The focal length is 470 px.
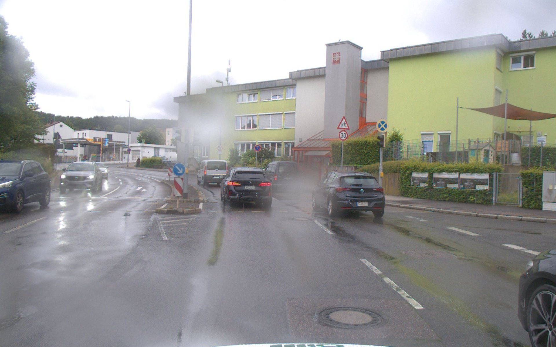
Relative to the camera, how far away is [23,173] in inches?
642

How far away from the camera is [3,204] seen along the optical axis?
47.0 feet

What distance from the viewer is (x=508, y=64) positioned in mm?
37265

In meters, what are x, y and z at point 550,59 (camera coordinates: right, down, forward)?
(20.33, -8.08, 35.46)

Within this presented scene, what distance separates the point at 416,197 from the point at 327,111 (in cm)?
2042

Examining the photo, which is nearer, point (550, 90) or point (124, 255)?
point (124, 255)

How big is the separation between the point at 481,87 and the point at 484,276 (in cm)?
3229

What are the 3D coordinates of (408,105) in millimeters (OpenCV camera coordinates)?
(10620, -5239, 39496)

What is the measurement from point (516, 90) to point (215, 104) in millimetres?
36996

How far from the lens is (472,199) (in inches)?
810

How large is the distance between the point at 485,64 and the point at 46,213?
32568 mm

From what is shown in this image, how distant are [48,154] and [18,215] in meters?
36.6

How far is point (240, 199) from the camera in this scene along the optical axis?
56.5ft

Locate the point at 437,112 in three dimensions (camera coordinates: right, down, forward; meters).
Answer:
(12.55, -4.51, 38.00)

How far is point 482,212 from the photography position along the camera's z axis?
16302mm

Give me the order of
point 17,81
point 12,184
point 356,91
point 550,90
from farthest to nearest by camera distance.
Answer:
point 356,91 → point 550,90 → point 17,81 → point 12,184

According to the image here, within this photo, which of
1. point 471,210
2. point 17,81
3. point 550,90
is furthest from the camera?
point 550,90

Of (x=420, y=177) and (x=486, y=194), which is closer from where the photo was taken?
(x=486, y=194)

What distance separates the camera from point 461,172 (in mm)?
21021

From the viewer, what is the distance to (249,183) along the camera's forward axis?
17298 mm

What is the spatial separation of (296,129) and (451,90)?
58.2ft

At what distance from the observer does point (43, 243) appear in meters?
8.90

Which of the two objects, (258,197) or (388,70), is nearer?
(258,197)
